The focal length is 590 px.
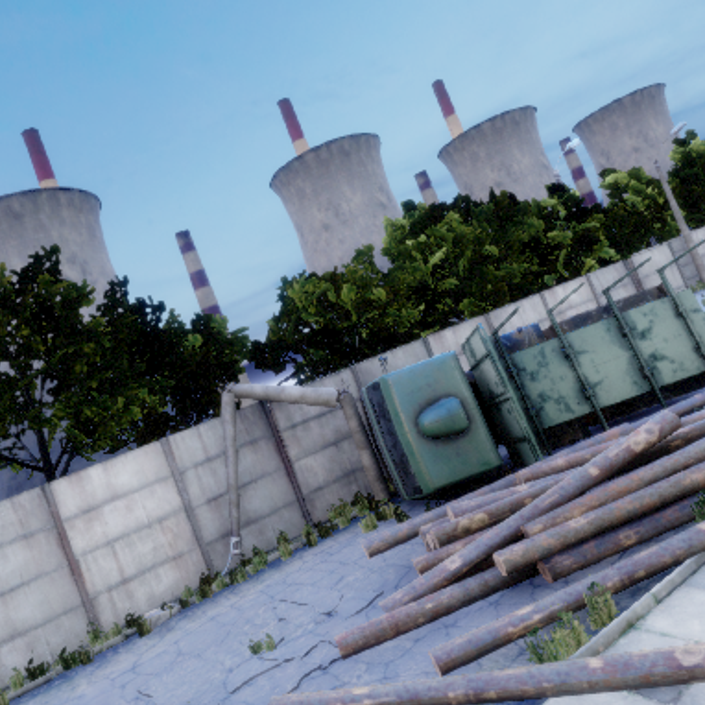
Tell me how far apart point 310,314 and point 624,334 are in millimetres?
9113

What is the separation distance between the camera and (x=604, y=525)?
8.96m

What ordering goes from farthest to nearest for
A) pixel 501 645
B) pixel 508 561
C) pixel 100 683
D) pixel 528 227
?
pixel 528 227
pixel 100 683
pixel 508 561
pixel 501 645

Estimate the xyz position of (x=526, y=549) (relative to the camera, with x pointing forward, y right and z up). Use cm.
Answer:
(871, 238, -277)

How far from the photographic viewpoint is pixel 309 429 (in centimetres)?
1631

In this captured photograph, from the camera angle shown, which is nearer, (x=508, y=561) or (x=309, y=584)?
(x=508, y=561)

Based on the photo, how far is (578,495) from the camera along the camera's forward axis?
31.5 ft

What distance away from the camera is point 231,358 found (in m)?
23.5

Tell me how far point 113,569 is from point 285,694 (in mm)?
7532

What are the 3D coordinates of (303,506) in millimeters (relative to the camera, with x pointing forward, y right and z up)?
(15923, -1418, -4172)

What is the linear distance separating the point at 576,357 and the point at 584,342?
0.43 meters

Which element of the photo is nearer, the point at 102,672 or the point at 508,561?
the point at 508,561

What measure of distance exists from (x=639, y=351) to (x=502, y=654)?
33.6 feet

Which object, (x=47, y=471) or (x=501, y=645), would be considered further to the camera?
(x=47, y=471)

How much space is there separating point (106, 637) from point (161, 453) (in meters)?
4.26

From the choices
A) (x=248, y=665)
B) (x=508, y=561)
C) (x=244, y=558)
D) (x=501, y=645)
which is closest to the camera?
(x=501, y=645)

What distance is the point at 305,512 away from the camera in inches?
627

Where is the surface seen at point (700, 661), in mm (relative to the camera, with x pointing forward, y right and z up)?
(5928, 3148, -2857)

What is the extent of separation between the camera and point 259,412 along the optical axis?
52.0ft

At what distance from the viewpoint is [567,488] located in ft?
31.4

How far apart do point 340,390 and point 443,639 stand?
9.35m

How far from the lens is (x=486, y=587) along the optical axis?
8870mm

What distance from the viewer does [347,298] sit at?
19.7 m
